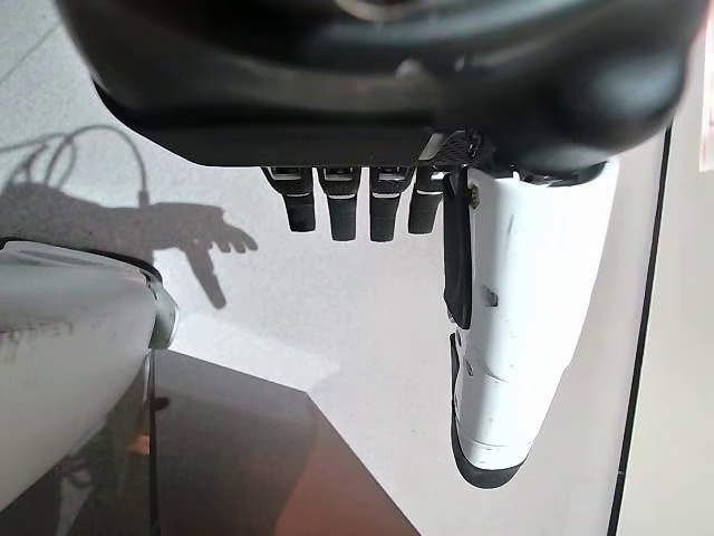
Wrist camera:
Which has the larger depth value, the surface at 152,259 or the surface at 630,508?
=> The surface at 630,508
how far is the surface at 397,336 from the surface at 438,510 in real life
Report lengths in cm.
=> 45.6 centimetres
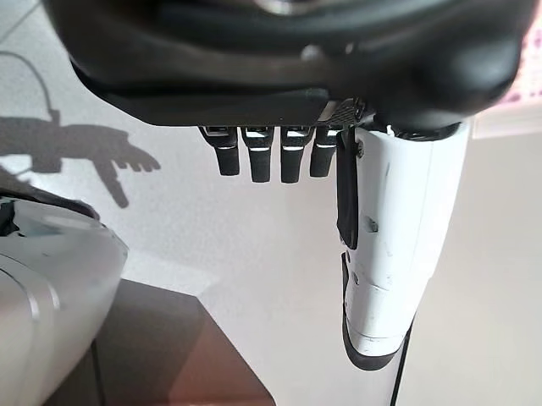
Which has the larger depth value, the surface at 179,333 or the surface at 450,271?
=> The surface at 450,271
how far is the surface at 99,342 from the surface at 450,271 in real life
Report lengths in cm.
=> 178.2 centimetres
